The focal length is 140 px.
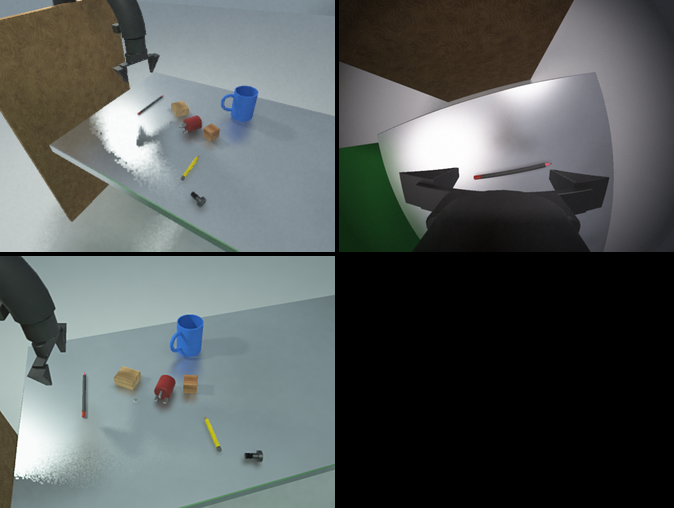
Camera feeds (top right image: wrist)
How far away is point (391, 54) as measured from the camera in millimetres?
221

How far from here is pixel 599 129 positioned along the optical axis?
9.40 inches

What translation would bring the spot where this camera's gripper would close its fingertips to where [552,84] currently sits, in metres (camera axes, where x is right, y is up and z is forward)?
(0.089, 0.127, 0.102)

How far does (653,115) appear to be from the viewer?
857 mm

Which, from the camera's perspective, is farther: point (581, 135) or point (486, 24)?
point (486, 24)

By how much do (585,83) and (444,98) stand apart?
733 millimetres

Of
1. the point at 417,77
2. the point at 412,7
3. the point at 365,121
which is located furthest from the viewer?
the point at 365,121

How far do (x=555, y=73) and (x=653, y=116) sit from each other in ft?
4.213

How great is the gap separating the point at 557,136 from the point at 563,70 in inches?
31.45

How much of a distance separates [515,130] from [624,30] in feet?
5.902

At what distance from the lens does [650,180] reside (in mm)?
866

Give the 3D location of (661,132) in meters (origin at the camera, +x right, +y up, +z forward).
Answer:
(1.841, -0.078, 0.860)

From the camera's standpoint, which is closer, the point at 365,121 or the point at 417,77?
the point at 417,77

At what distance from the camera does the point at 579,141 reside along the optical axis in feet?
0.784

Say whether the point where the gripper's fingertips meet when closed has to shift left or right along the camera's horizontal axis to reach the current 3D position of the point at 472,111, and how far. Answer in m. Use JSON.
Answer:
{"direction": "left", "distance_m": 0.058}

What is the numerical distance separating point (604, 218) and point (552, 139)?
0.286 metres

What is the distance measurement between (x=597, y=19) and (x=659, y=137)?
4.800 feet

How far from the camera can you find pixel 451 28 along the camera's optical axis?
0.237 m

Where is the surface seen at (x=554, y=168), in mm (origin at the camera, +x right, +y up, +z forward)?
(91, -81, 239)

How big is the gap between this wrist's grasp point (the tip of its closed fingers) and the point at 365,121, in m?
1.584

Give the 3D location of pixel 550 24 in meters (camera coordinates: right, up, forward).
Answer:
(0.124, 0.286, 0.302)

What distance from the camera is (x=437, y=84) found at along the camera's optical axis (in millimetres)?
523

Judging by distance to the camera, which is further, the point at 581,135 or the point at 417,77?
the point at 417,77

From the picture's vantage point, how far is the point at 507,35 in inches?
12.91

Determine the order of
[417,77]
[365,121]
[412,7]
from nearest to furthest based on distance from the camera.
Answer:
[412,7] < [417,77] < [365,121]

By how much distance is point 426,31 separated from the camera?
0.697 ft
